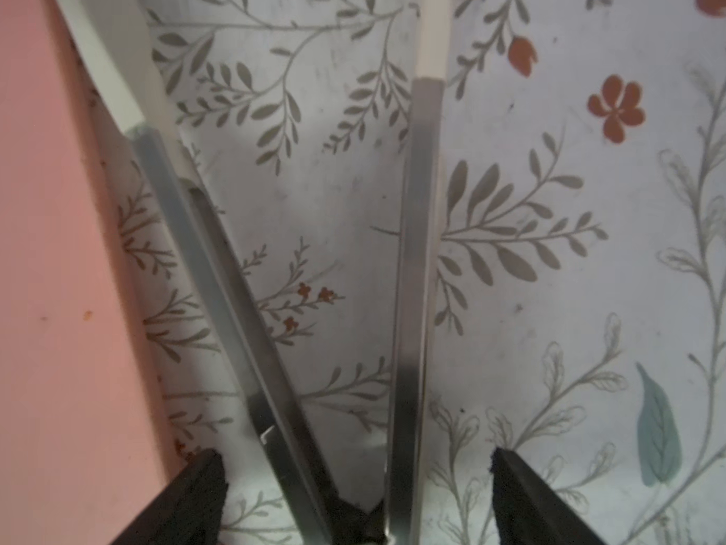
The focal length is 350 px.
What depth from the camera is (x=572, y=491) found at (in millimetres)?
109

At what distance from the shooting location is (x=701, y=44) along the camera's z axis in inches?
4.03

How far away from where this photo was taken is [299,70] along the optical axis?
10.3 cm

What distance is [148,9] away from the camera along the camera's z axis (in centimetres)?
10.1

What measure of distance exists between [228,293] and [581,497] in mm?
121

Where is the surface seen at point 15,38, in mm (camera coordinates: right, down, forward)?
(-98, -62, 98)

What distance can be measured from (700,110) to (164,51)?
0.158 m

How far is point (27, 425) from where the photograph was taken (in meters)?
0.104

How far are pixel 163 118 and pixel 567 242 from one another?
122 mm

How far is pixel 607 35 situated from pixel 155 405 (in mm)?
167

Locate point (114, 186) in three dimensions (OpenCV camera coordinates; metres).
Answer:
(-0.074, -0.024, 0.103)

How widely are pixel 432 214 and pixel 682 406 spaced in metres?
0.094

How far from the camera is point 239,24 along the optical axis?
10.2cm

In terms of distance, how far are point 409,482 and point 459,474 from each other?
0.056 ft

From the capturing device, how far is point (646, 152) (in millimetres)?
104

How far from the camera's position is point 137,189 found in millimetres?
104

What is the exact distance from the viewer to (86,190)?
100mm

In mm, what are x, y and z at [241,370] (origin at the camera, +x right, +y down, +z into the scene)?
(-36, 27, 103)
